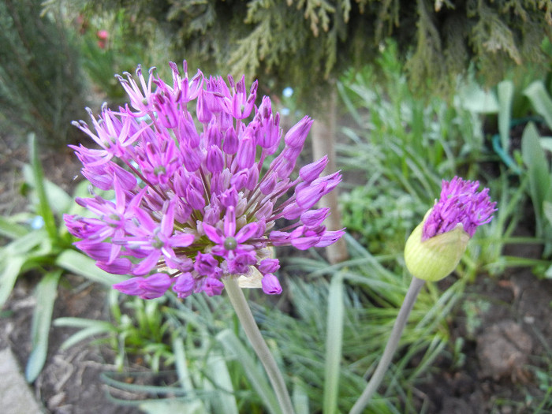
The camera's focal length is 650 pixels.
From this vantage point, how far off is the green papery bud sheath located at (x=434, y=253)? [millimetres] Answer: 213 millimetres
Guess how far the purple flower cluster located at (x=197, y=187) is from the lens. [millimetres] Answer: 203 millimetres
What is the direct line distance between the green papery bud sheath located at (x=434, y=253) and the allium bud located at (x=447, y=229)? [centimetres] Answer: 0.9 centimetres
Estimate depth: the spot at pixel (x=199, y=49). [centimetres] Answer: 29.1 centimetres
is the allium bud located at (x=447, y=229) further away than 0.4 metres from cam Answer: no
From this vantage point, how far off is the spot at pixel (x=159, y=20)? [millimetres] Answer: 284 millimetres
